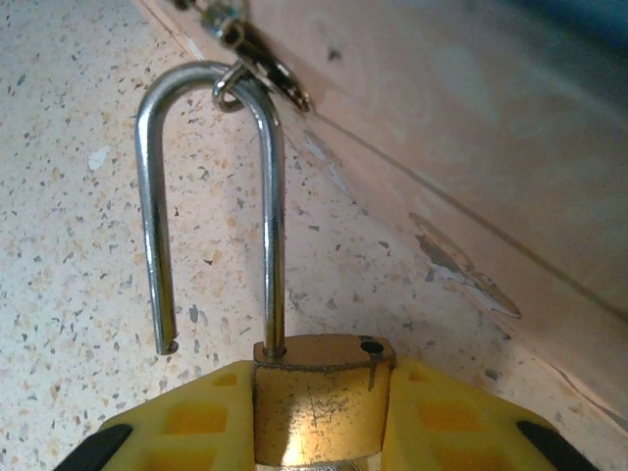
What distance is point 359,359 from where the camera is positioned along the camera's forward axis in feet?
0.26

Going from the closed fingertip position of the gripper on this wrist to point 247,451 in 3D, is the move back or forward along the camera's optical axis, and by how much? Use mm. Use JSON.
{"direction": "back", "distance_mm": 33}

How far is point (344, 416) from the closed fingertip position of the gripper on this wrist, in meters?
0.02

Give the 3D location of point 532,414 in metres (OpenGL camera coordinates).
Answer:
(0.037, -0.030, -0.065)

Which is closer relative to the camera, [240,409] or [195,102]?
[240,409]

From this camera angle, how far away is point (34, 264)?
0.441 feet

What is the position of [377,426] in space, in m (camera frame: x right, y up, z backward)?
(0.013, -0.039, -0.079)

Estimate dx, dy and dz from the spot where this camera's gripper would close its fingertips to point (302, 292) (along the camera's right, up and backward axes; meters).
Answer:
(-0.005, 0.020, -0.015)

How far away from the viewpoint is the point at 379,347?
0.278ft

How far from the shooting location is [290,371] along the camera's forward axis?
0.247 ft

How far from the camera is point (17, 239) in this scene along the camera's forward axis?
0.458 feet

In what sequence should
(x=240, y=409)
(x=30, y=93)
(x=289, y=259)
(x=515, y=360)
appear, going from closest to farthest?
1. (x=240, y=409)
2. (x=515, y=360)
3. (x=289, y=259)
4. (x=30, y=93)

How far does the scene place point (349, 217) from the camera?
0.361 feet

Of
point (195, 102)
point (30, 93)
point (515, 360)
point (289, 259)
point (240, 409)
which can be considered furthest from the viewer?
point (30, 93)

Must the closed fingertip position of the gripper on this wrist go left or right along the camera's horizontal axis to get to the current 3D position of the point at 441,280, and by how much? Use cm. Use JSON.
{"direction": "right", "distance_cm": 3.1}

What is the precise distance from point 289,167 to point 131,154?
6.1 centimetres

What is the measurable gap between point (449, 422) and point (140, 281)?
0.10m

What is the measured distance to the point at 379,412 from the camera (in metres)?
0.08

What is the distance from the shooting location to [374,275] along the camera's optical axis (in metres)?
0.10

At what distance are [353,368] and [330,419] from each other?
0.01 metres

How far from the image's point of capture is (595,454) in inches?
3.23

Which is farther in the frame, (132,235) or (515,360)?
(132,235)

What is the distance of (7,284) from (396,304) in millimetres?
136

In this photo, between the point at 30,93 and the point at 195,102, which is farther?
the point at 30,93

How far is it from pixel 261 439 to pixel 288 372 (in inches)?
0.64

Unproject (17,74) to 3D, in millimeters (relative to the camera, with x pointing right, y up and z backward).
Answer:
(-129, 72, -164)

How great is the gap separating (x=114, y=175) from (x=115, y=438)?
102 mm
